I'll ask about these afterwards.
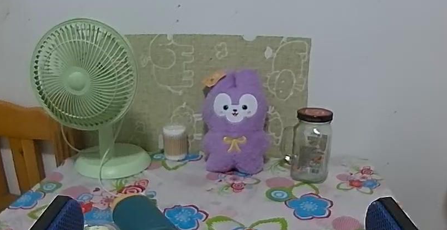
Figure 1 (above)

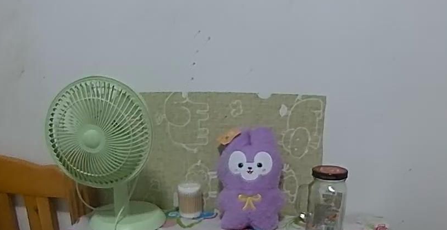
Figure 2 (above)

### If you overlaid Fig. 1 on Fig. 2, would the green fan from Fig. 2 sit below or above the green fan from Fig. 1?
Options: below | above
below

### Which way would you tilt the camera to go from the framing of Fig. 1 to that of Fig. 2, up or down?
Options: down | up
up

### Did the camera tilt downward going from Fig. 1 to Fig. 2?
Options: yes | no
no

